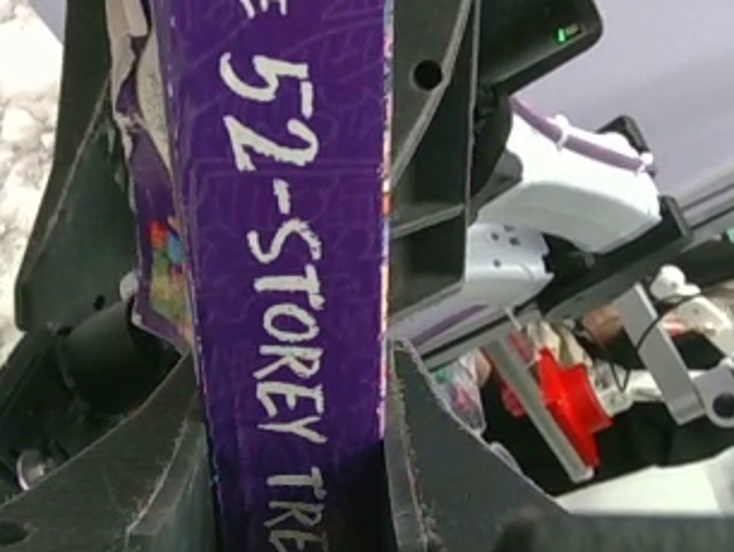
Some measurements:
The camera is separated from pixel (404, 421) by 105 mm.
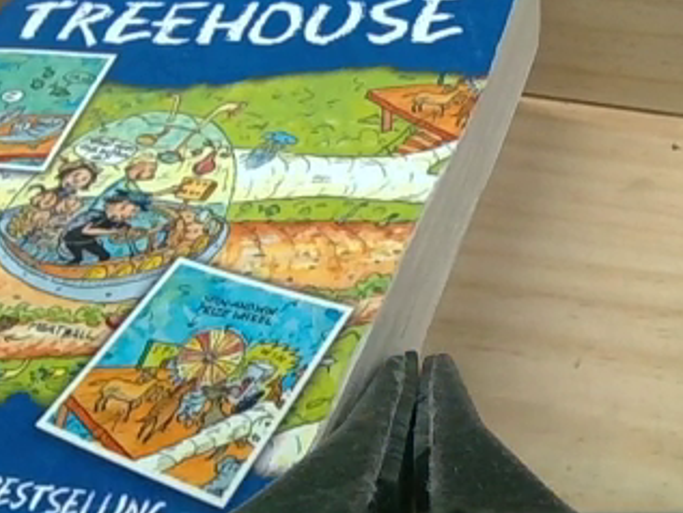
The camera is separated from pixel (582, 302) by 200 mm.
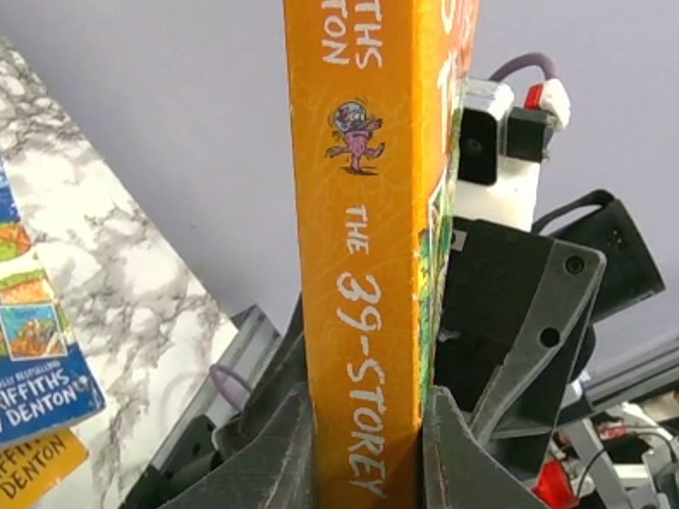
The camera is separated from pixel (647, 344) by 774 mm.
